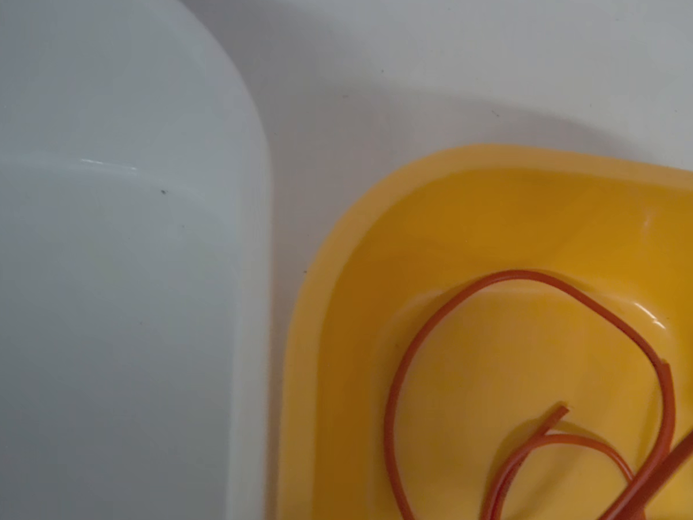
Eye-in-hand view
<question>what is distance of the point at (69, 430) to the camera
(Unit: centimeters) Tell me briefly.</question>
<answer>It's 12.6cm away.</answer>
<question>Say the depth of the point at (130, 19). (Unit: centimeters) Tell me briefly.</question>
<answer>The camera is 11.8cm from the point at (130, 19).</answer>
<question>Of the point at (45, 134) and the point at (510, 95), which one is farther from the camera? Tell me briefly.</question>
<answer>Farther: the point at (510, 95)</answer>
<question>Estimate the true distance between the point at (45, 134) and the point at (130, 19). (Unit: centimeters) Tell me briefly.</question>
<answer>Just about 4.5cm.</answer>
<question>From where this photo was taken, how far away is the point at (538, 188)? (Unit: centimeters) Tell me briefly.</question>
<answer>10.7cm, roughly.</answer>
